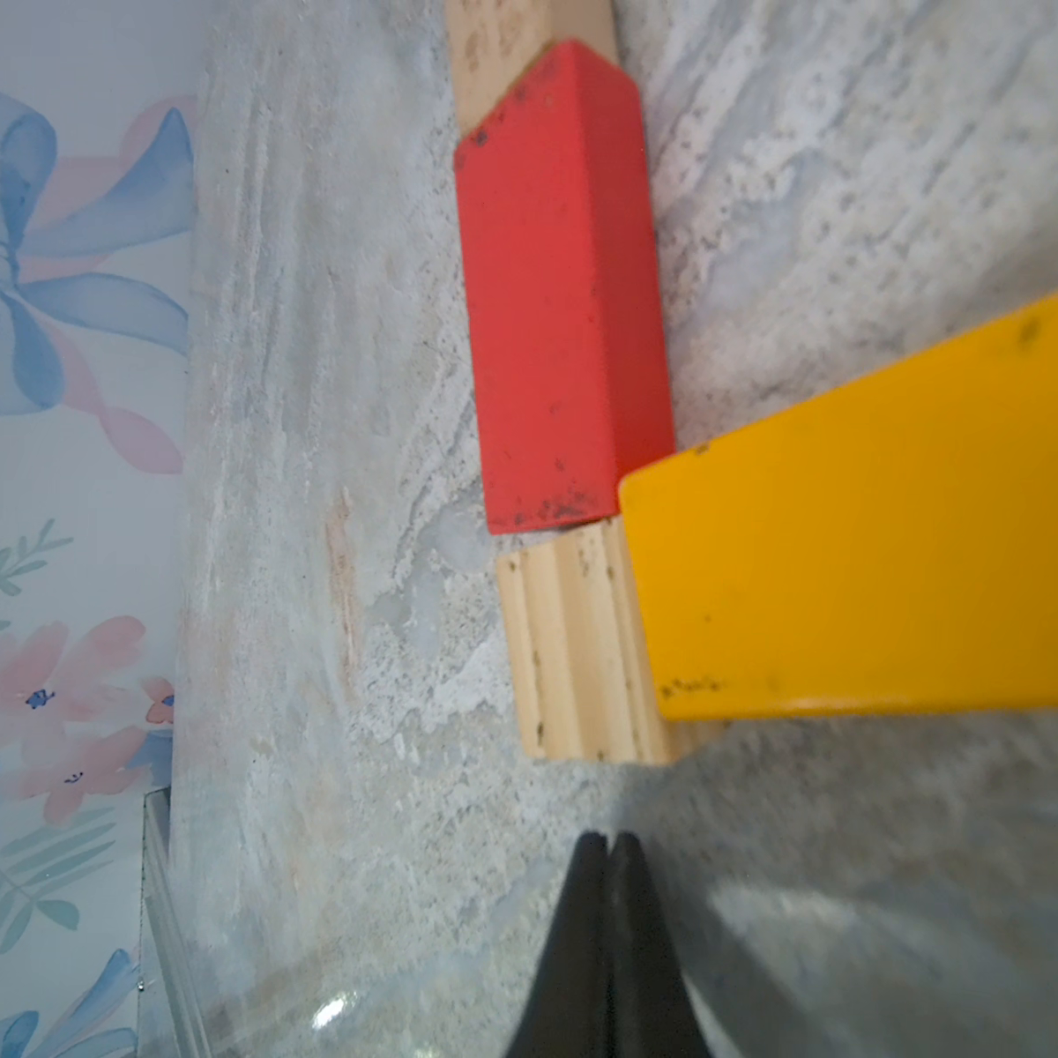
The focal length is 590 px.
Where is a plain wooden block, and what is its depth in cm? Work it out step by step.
Location: (567, 582)
Edge pixels: (529, 547), (635, 762)
Apparent size = √((635 - 529)² + (762 - 547)²) = 240 px
Real size ≈ 3.2 cm
Depth = focal length × real size / apparent size = 590 × 3.2 / 240 = 7.9 cm
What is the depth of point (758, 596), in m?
0.06
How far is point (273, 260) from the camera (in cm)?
19.9
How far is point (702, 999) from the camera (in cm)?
8.8
